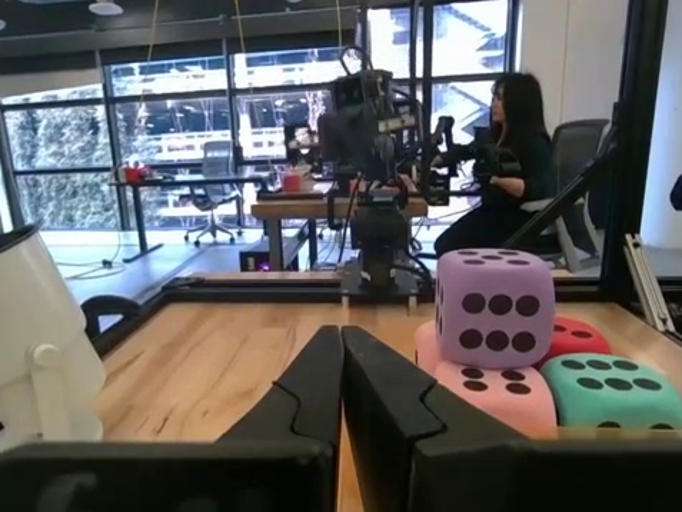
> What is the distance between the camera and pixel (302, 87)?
4.22m, roughly.
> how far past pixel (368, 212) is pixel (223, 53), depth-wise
I'd say 3.45m.
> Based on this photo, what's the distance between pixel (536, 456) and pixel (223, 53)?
4.69m
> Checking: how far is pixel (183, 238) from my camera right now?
4.68m or so.
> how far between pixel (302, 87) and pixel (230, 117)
They're about 0.73m apart.
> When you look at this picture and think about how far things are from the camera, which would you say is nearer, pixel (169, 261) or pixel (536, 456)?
pixel (536, 456)
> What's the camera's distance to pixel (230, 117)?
Around 4.33m.
